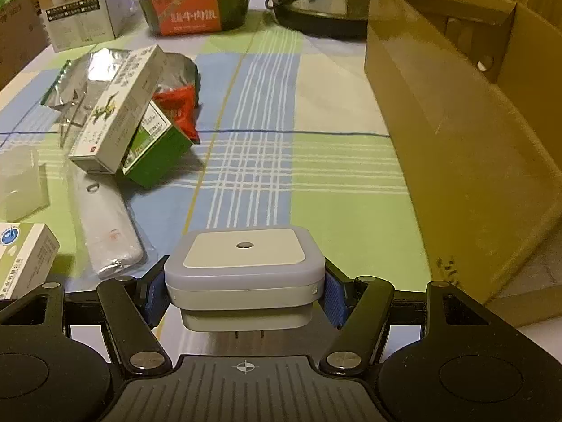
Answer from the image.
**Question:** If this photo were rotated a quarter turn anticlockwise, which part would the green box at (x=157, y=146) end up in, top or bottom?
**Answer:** bottom

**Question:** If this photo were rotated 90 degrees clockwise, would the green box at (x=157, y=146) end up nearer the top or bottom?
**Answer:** top

